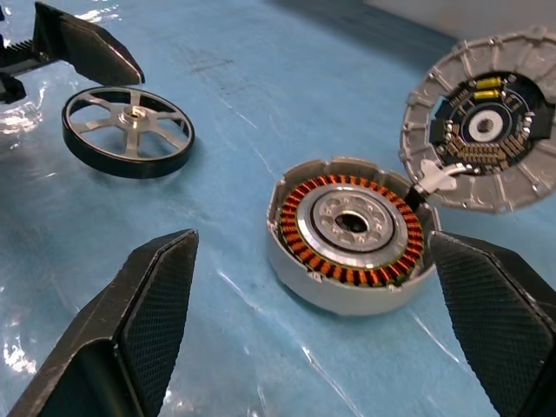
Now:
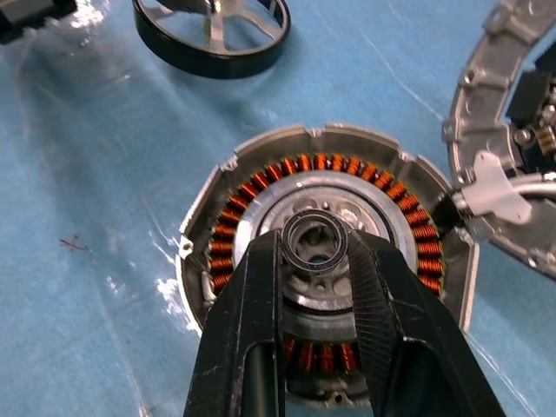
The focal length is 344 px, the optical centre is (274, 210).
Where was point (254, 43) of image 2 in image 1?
[164, 152]
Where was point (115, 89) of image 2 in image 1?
[38, 184]
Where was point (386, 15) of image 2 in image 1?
[271, 133]
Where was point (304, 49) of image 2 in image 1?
[206, 156]
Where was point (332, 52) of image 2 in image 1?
[228, 159]
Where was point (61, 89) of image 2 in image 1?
out of view
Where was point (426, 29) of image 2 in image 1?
[300, 145]
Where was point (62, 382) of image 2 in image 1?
out of view
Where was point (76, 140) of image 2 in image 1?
out of view
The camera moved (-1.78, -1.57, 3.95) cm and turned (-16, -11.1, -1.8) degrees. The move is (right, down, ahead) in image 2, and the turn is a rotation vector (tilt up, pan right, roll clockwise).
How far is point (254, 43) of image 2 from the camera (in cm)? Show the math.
Match in image 1: (164, 152)
Lens distortion: small
Without the rotation = (164, 152) rotated by (16, 11.1, 1.8) degrees = (231, 48)
Parallax in x = 231 - 254 = -23 px
Pixels from centre = 231 - 274 = -43 px
Depth = (focal length * move right - pixels from centre * move ahead) / parallax = (344 * (-1.78) - (-43) * 3.95) / (-23) = (-612.32 - (-169.85)) / (-23) = -442.47 / (-23) = 19.2 cm
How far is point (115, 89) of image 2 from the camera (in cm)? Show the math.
Match in image 1: (38, 184)
Lens distortion: small
Without the rotation = (38, 184) rotated by (16, 11.1, 1.8) degrees = (117, 84)
Parallax in y = 84 - 89 = -5 px, too small to triangulate
Depth: about 19.8 cm
